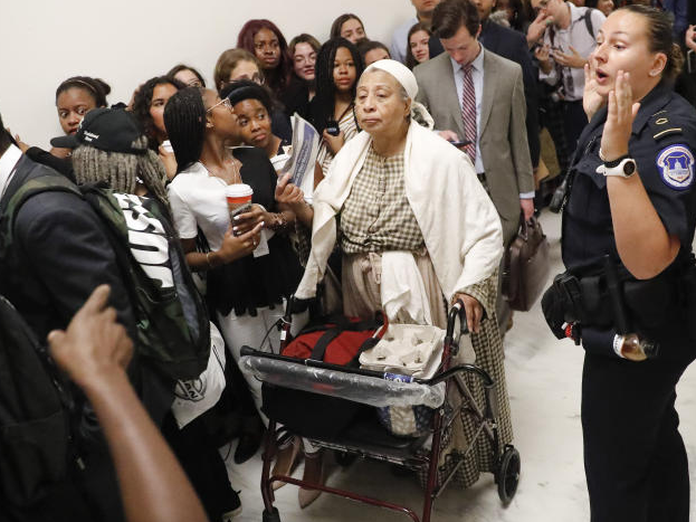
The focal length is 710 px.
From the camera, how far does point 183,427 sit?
2.84 m

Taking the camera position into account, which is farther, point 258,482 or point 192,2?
point 192,2

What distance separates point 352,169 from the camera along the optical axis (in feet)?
9.44

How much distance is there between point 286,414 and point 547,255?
2412mm

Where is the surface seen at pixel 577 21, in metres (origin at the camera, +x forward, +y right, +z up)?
(5.15, 1.72, 1.79)

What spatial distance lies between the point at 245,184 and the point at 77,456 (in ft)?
3.83

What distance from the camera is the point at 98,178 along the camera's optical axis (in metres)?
2.61

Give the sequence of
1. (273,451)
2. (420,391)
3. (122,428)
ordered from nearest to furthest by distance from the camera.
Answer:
(122,428) → (420,391) → (273,451)

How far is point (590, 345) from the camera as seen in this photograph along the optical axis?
1.96m

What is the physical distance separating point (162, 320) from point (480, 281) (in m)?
1.12

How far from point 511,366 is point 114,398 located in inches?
119

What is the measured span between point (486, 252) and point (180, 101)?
52.6 inches

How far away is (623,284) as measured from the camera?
1.86 metres

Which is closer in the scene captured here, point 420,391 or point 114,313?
point 114,313

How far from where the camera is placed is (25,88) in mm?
3621

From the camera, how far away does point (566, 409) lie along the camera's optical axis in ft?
11.2

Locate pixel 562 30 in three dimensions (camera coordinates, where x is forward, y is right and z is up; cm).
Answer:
(524, 163, 175)

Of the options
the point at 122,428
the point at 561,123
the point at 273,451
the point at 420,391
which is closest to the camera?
the point at 122,428

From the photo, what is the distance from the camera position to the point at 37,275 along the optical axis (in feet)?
7.00

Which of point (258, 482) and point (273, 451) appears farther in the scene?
point (258, 482)

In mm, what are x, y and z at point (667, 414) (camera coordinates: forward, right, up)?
(2124, 990, -476)

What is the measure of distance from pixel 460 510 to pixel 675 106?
185 cm

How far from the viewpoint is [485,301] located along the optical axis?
104 inches
